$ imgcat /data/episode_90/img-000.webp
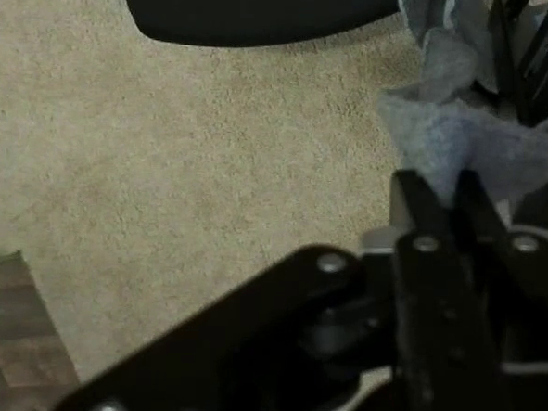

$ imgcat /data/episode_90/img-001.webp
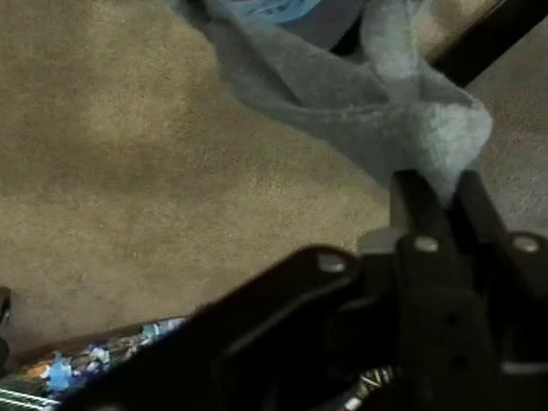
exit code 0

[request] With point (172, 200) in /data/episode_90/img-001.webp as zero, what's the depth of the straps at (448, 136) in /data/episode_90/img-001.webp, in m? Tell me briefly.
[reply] Around -1.26 metres, I think.
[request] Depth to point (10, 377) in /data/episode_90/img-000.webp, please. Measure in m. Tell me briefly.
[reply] The camera is 2.06 metres from point (10, 377) in /data/episode_90/img-000.webp.
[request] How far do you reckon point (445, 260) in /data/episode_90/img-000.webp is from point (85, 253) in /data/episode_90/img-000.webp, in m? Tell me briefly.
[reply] roughly 1.68 metres
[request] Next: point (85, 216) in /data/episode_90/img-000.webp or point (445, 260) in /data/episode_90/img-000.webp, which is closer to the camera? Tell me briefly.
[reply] Pretty sure it's point (445, 260) in /data/episode_90/img-000.webp.
